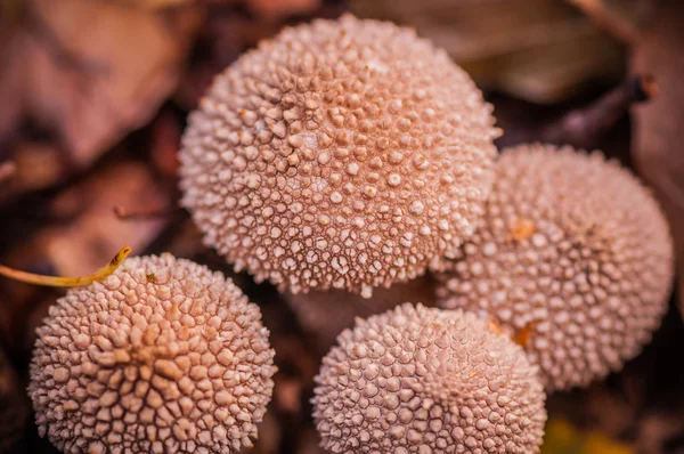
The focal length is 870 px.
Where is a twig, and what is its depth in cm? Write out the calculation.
Location: (600, 113)
Endpoints: (546, 142), (654, 81)
Size in pixels = sqrt((654 - 546)^2 + (142 - 81)^2) = 124 px
Actual size ≈ 1.8 cm
Depth = focal length * actual size / size in pixels = 870 * 1.8 / 124 = 12.6 cm
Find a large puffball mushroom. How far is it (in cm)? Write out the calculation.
Location: (338, 157)
Endpoints: (180, 185), (497, 130)
Size in pixels = sqrt((497 - 180)^2 + (185 - 130)^2) = 322 px
Actual size ≈ 3.8 cm
Depth = focal length * actual size / size in pixels = 870 * 3.8 / 322 = 10.3 cm
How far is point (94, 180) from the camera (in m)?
0.129
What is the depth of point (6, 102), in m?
0.124
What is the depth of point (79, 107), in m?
0.124
